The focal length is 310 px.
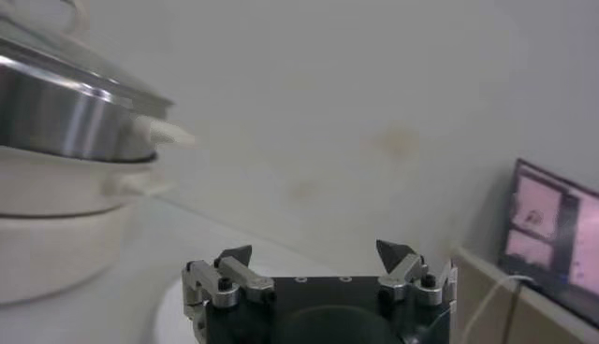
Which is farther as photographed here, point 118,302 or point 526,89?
point 526,89

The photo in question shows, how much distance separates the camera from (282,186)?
2.297ft

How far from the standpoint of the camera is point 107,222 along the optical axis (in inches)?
12.76

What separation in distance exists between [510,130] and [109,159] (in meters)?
0.817

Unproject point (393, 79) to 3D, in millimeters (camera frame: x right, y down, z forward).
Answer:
(207, -221, 694)

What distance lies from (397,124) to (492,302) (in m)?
0.404

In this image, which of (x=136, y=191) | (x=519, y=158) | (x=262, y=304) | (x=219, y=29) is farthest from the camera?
(x=519, y=158)

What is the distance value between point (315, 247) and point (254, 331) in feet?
1.986

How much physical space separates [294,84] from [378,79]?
190mm

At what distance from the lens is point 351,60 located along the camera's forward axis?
681 mm

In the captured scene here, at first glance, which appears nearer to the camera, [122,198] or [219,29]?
[122,198]

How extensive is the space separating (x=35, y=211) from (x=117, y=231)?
0.100m

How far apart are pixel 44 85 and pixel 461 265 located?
0.782 m

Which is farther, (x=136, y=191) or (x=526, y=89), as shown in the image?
(x=526, y=89)

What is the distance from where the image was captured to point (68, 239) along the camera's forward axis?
0.293 metres

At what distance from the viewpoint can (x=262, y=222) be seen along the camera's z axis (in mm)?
704

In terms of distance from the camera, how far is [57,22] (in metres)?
0.619

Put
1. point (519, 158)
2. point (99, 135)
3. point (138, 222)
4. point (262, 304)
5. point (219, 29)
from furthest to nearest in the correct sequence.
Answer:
point (519, 158) > point (219, 29) > point (138, 222) > point (99, 135) > point (262, 304)

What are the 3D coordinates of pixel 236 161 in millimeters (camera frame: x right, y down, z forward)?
(-145, -37, 684)

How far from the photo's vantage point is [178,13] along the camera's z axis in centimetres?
64.1

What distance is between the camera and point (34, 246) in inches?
10.62

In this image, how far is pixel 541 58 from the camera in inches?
28.11

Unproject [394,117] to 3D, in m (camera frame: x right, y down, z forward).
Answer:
(0.212, -0.138, 0.705)
